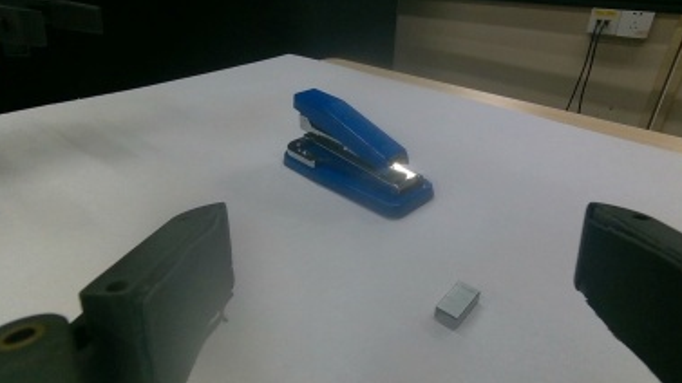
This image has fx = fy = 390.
[request] Set the gripper width for the stapler at (344, 154): how wide is it?
(A) 35 mm (B) 55 mm (C) 137 mm (D) 87 mm
[reply] B
[request] What's the depth of the stapler at (344, 154) in this frame?
(A) 307 mm (B) 75 mm (C) 152 mm
[reply] A
